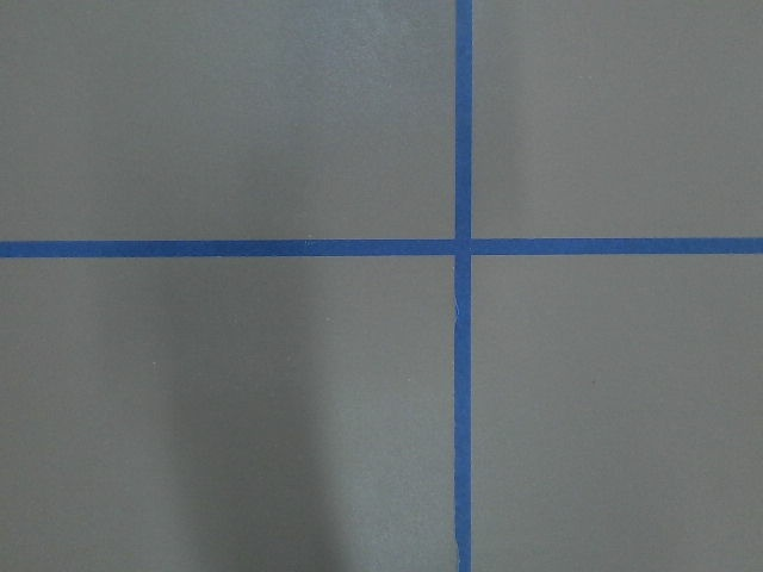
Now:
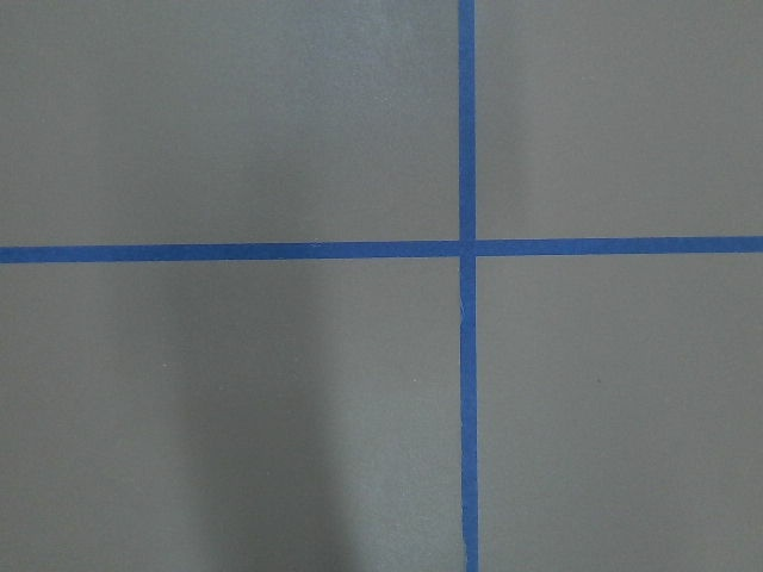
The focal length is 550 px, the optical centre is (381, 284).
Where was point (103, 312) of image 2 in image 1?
[92, 309]
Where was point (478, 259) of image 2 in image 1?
[474, 258]
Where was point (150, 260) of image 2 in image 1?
[141, 256]
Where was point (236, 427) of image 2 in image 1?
[227, 426]
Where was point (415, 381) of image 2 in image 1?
[409, 381]
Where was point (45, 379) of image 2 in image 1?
[33, 376]
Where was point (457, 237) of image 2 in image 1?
[452, 236]
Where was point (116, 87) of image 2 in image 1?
[108, 80]
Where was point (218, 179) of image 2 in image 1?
[211, 174]
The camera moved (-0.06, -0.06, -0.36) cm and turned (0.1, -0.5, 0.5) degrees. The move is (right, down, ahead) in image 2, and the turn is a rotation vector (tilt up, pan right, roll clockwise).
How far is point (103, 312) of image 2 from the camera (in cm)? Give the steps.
In image 1: (92, 309)
Lens distortion: small
With the camera's turn undone = (92, 309) rotated by (-0.1, 0.5, -0.5) degrees = (98, 312)
Shift in x = 98 - 103 = -5 px, too small to triangulate
Depth by eye ≈ 33.7 cm
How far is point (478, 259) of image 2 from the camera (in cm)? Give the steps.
In image 1: (474, 258)
Lens distortion: small
With the camera's turn undone = (474, 258) rotated by (-0.1, 0.5, -0.5) degrees = (479, 258)
Shift in x = 479 - 478 = 1 px, too small to triangulate
Depth by eye ≈ 33.8 cm
